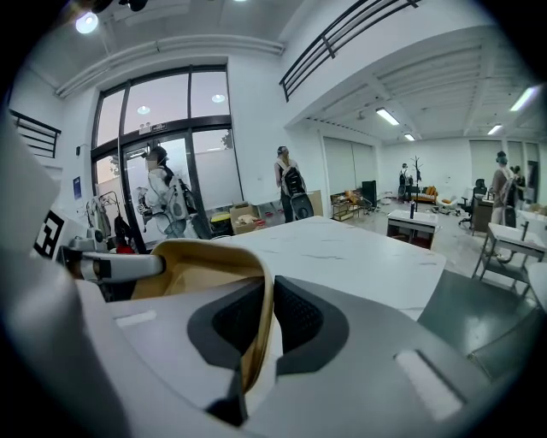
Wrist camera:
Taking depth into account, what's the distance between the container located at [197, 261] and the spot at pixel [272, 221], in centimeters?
The distance is about 221.4cm.
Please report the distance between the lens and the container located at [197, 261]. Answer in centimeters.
Looks like 14.0cm.
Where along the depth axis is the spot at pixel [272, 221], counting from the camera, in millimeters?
2351mm from the camera.
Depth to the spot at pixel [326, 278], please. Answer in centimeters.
It's roughly 29.1cm from the lens.
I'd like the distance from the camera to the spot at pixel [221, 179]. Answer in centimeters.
Somewhere near 268.5cm.
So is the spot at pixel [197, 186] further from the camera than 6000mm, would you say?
No.
